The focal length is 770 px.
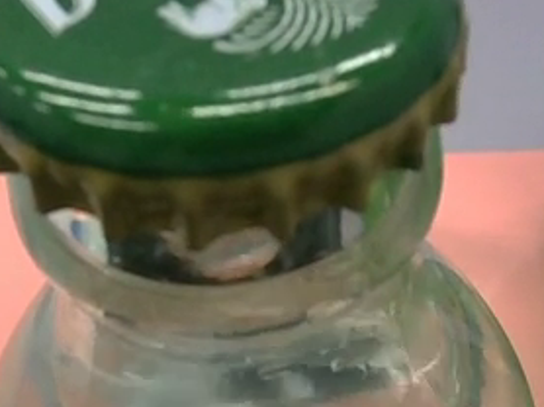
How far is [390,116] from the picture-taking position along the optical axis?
0.187ft

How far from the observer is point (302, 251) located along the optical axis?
0.062m

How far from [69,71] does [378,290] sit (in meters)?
0.035

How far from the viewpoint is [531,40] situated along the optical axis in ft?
2.072

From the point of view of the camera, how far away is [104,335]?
0.236 ft

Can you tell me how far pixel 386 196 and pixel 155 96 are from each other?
2.1 centimetres

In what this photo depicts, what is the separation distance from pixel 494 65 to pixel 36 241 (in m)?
0.634

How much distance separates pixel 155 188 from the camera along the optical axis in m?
0.055

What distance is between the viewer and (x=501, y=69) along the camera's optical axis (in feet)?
2.155

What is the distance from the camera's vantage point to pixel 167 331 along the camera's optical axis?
67mm

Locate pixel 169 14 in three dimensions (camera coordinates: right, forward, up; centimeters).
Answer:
(-0.7, 5.8, 1.4)

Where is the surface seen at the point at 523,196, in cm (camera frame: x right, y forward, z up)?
(9.3, 28.5, 0.2)

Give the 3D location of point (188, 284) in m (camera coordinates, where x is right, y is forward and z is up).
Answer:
(-0.007, 0.062, -0.007)

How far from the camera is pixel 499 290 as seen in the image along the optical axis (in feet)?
0.848

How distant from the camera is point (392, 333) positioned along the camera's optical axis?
0.255 ft

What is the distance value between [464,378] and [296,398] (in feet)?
0.083
